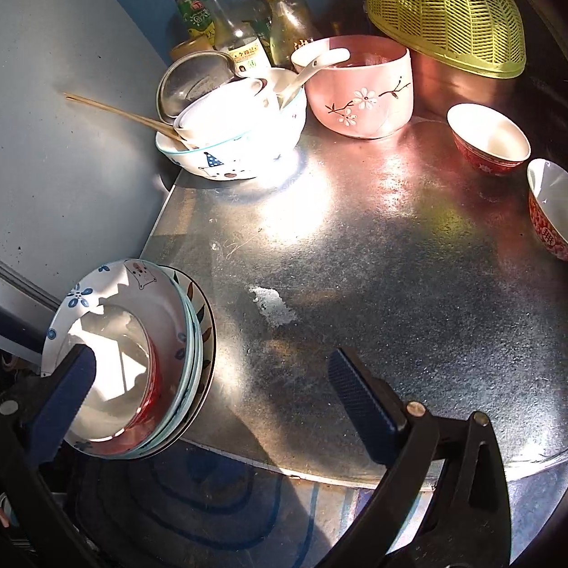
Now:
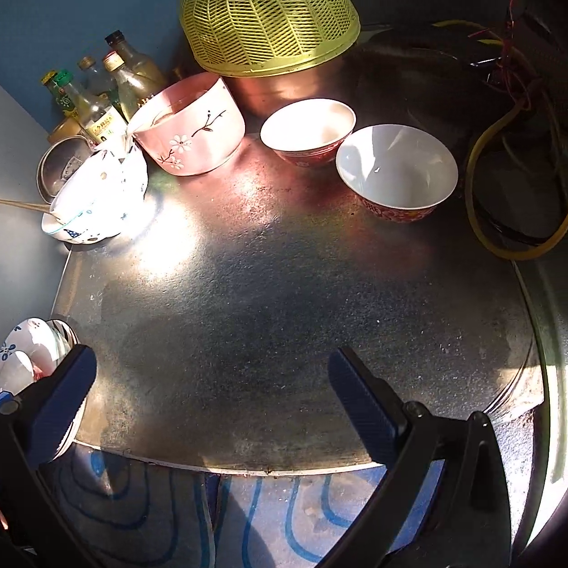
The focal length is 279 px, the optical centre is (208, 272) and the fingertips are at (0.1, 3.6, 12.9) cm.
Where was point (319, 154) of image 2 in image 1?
[503, 166]
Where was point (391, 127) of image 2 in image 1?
[555, 166]
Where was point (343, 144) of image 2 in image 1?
[528, 166]
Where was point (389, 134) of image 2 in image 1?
[554, 173]
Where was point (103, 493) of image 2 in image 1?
[199, 503]
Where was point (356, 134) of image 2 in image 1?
[535, 161]
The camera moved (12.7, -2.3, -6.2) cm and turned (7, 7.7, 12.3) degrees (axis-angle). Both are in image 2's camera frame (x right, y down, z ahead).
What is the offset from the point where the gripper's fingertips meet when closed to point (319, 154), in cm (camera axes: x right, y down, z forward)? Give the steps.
Same point in image 1: (503, 166)
Lens distortion: too large to triangulate
Estimated depth ≈ 24.2 cm
Right of the camera ≈ 11.0 cm
Down from the camera ≈ -11.6 cm
Offset = (right, down, depth) - fingertips = (11.0, -11.6, 24.2) - (0.1, 3.6, 12.9) = (10.9, -15.2, 11.3) cm
Between the fingers? no
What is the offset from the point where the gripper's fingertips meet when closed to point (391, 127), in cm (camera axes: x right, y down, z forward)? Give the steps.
Same point in image 1: (555, 166)
Lens distortion: too large to triangulate
Estimated depth ≈ 19.6 cm
Right of the camera ≈ 17.5 cm
Down from the camera ≈ -13.9 cm
Offset = (right, down, depth) - fingertips = (17.5, -13.9, 19.6) - (0.1, 3.6, 12.9) = (17.4, -17.5, 6.7) cm
Between the fingers? no
